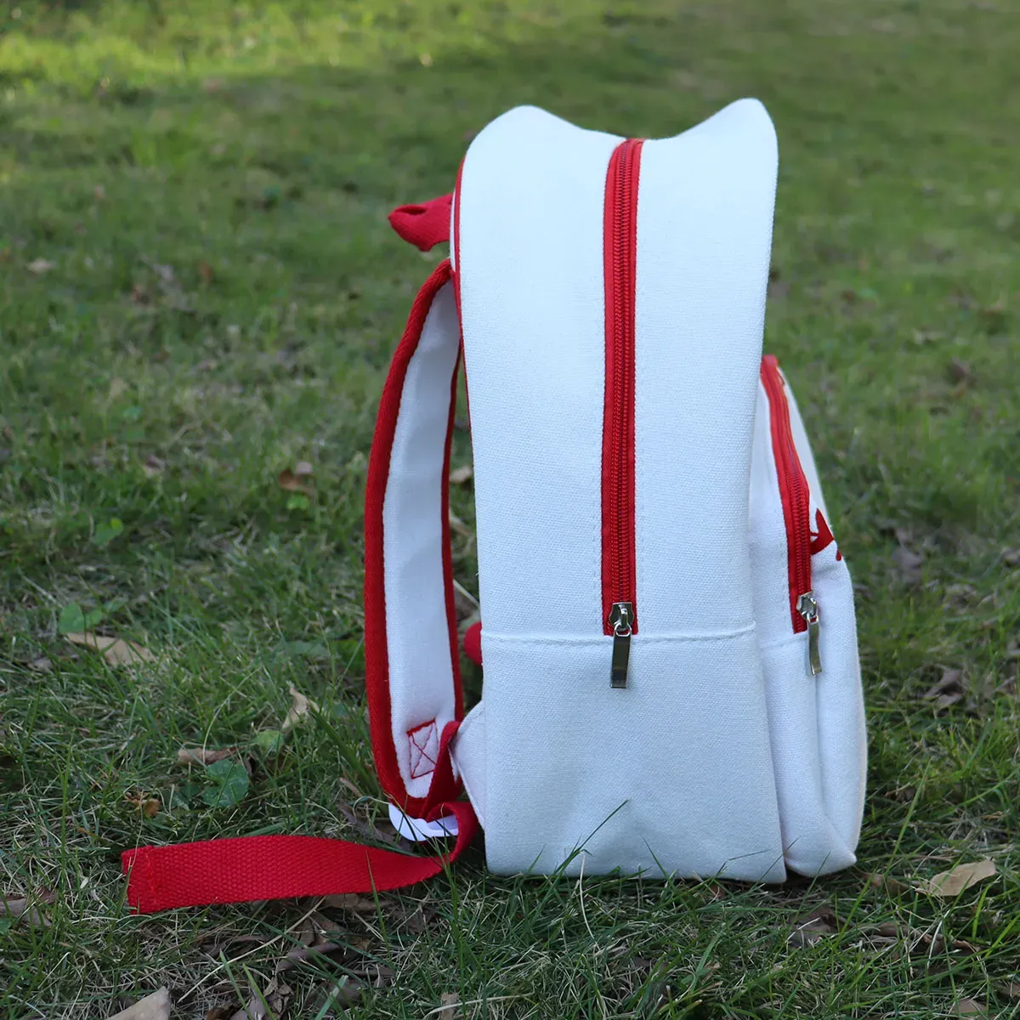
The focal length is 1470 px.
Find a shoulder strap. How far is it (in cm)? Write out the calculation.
Position in the image: (392, 653)
Edges: (300, 892), (448, 265)
Size in the image = √((448 - 300)² + (892 - 265)²) = 644 px
Real size ≈ 29.4 cm
Depth = focal length · real size / size in the image = 1470 · 29.4 / 644 = 67.1 cm
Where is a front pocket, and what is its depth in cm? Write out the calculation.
Position in the image: (804, 643)
Edges: (771, 357), (828, 871)
Size in the image = √((828 - 771)² + (871 - 357)²) = 517 px
Real size ≈ 22.0 cm
Depth = focal length · real size / size in the image = 1470 · 22.0 / 517 = 62.6 cm
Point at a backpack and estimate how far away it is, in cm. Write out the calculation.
Position in the image: (595, 541)
Edges: (552, 871), (643, 143)
Size in the image = √((643 - 552)² + (871 - 143)²) = 734 px
Real size ≈ 30.0 cm
Depth = focal length · real size / size in the image = 1470 · 30.0 / 734 = 60.1 cm
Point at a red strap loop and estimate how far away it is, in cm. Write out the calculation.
Position in the image: (274, 868)
Edges: (127, 881), (470, 841)
Size in the image = √((470 - 127)² + (881 - 841)²) = 345 px
Real size ≈ 14.3 cm
Depth = focal length · real size / size in the image = 1470 · 14.3 / 345 = 60.9 cm
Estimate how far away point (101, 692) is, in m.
0.704
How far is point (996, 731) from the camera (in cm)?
70.4
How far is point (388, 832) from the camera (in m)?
0.667
